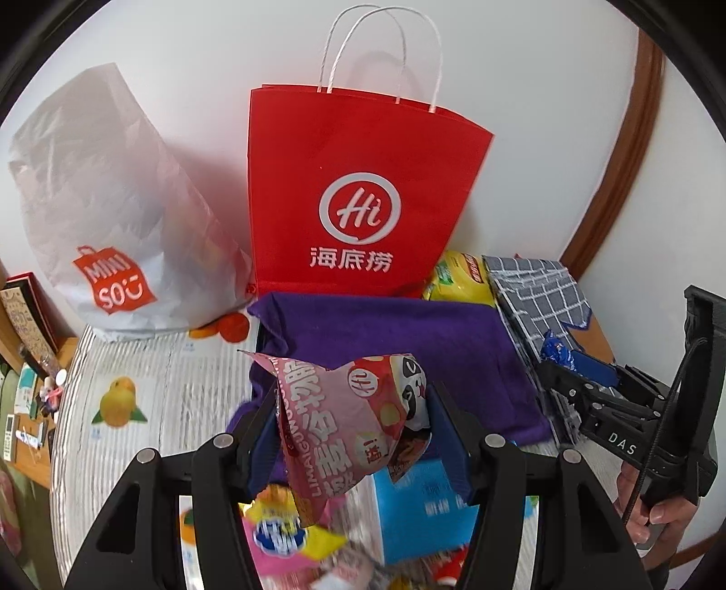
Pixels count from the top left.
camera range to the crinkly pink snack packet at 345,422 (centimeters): 9.0
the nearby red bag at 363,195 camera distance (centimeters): 25.9
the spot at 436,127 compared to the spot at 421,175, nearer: spot at 436,127
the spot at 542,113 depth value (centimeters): 29.7
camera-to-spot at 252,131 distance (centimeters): 18.8
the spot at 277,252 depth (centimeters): 29.6
